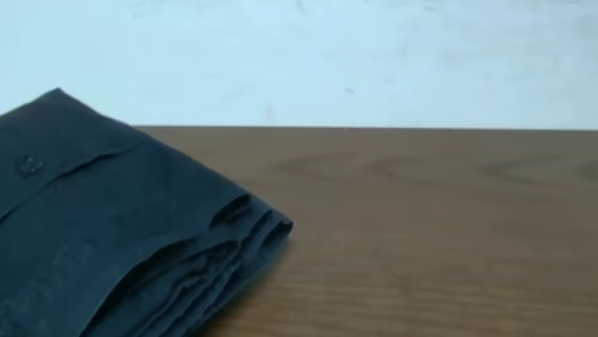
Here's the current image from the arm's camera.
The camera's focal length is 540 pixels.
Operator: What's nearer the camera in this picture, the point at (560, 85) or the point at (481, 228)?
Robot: the point at (481, 228)
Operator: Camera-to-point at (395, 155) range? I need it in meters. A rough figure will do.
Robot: 0.55 meters
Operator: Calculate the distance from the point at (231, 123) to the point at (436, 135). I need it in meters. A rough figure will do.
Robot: 0.23 meters
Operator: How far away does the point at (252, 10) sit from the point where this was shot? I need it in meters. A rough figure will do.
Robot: 0.56 meters
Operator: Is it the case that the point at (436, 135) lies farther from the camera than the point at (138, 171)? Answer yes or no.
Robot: yes
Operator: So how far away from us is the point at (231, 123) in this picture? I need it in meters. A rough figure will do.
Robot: 0.62 meters
